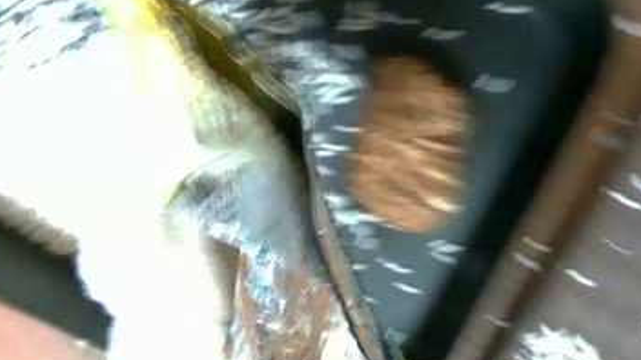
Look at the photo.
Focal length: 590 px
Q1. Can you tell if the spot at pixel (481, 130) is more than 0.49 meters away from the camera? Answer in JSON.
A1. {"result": false}

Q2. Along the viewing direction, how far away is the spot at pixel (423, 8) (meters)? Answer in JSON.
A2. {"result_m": 0.220}

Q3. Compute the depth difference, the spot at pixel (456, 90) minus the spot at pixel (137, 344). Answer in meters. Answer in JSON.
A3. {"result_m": 0.038}

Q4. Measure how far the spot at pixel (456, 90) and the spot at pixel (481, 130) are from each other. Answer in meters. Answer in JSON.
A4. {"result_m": 0.018}

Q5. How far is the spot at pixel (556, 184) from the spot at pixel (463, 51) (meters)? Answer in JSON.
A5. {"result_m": 0.063}

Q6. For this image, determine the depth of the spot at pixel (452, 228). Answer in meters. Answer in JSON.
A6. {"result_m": 0.230}

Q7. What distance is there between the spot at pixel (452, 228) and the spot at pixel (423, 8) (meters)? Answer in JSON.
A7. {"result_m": 0.085}

